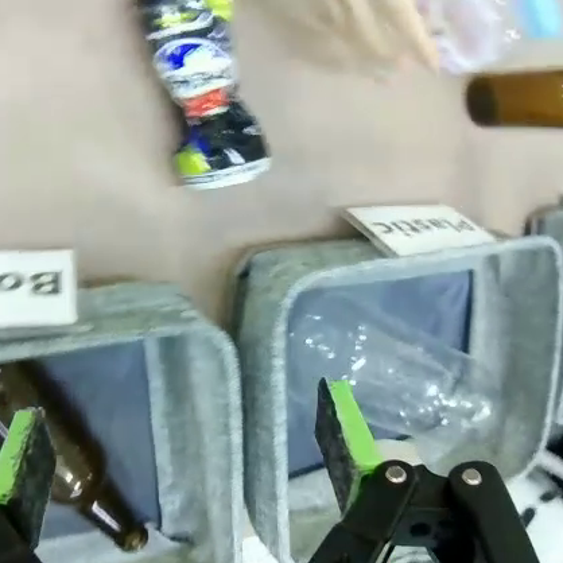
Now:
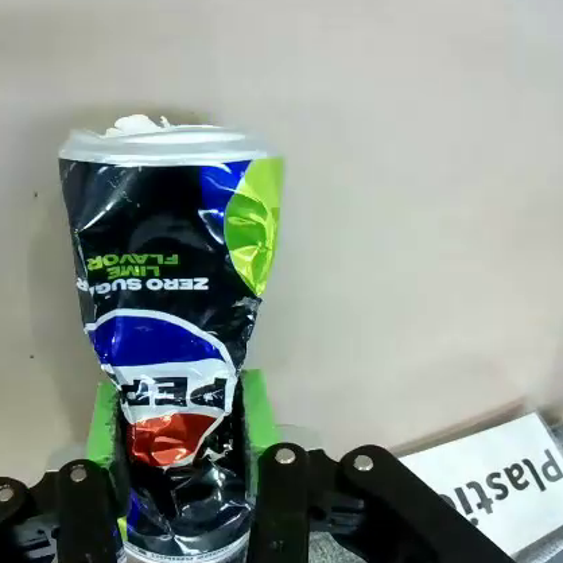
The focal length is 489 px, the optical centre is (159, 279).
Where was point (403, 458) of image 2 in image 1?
[350, 209]
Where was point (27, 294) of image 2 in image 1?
[127, 64]
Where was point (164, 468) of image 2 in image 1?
[207, 112]
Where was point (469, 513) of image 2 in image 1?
[403, 231]
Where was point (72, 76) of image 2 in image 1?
out of view
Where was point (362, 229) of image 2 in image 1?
[291, 52]
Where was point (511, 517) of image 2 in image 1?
[436, 236]
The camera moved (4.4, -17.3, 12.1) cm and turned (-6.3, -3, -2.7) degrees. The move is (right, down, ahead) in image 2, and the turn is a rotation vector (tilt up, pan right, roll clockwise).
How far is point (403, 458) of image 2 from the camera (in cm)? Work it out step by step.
Match in image 1: (350, 209)
Lens distortion: too large to triangulate
Depth by eye ≈ 21.2 cm
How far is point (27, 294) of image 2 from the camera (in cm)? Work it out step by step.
Match in image 1: (127, 64)
Lens distortion: too large to triangulate
Depth by eye ≈ 15.3 cm
